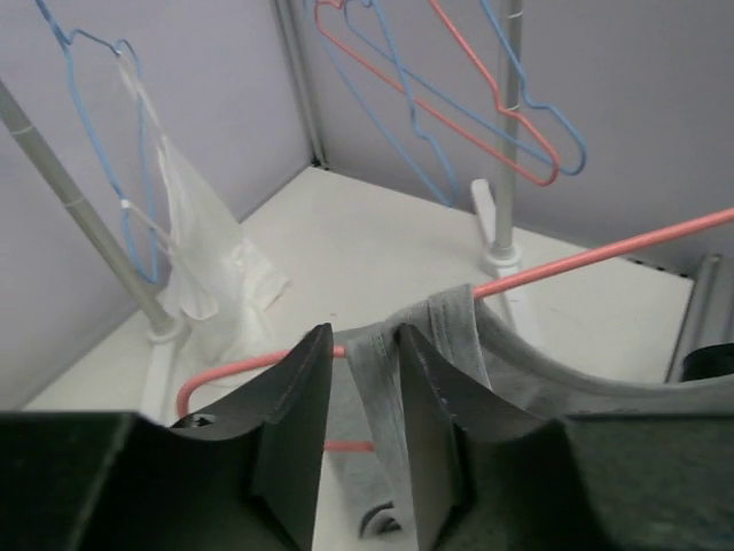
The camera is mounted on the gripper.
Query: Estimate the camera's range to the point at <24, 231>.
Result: 57.5 cm
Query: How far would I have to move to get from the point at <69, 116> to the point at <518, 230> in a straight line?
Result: 66.3 cm
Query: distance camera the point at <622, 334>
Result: 57.8 cm
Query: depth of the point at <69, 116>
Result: 57.3 cm
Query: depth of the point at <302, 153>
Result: 95.7 cm
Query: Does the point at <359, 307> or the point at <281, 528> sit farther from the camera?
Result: The point at <359, 307>
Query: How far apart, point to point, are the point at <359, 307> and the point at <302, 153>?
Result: 44.5 cm
